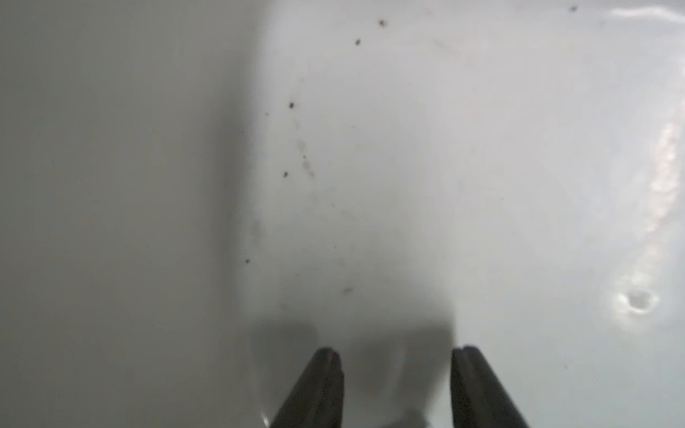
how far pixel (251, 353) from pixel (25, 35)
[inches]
4 inches
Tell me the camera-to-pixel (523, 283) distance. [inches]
4 inches
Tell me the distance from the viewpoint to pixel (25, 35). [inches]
4 inches
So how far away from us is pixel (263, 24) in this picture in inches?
3 inches
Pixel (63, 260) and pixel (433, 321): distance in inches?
4 inches
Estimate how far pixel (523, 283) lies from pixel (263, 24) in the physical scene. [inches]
3 inches
